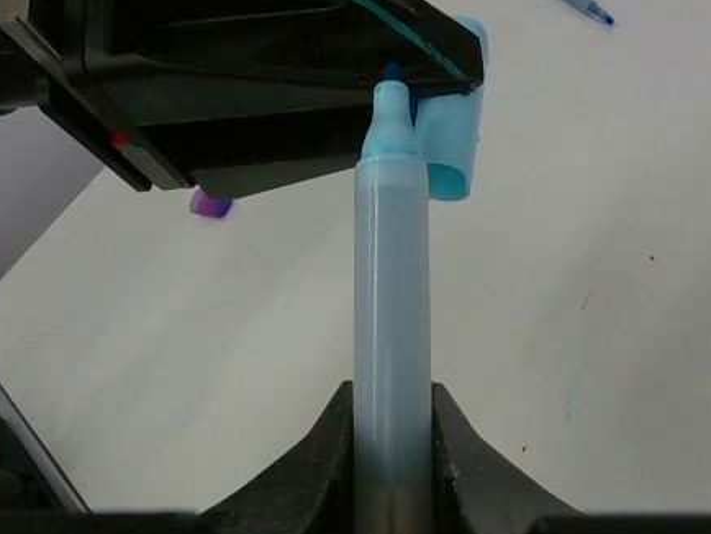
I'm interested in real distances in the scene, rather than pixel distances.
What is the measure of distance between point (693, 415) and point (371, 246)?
0.888 ft

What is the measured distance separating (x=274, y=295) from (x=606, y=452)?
0.27m

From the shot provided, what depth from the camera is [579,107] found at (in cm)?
45.6

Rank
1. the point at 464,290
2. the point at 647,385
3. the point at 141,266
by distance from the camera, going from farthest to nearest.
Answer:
the point at 141,266 > the point at 464,290 > the point at 647,385

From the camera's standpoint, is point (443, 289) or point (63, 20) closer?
point (63, 20)

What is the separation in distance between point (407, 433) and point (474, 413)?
271 mm

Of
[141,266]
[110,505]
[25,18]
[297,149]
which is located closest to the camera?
[25,18]

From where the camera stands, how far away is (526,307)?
0.39m

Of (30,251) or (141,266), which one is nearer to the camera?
(141,266)

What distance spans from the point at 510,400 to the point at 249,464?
176 mm

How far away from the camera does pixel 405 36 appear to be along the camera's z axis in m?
0.14

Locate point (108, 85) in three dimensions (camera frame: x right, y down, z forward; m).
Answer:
(-0.050, -0.037, 0.138)

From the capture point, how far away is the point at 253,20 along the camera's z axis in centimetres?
14.7

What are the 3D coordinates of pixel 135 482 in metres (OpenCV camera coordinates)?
(-0.154, 0.152, 0.450)

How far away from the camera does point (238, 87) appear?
0.14 meters

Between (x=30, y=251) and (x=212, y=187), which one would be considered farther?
(x=30, y=251)

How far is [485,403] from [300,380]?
0.433 ft

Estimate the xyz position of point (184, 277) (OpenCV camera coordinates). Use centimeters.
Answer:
(-14.1, 1.0, 54.3)

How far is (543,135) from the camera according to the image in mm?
456

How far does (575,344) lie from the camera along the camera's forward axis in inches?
14.20

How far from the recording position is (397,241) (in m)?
0.12

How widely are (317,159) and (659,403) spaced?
0.811 feet

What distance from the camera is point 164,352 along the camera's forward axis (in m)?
0.51
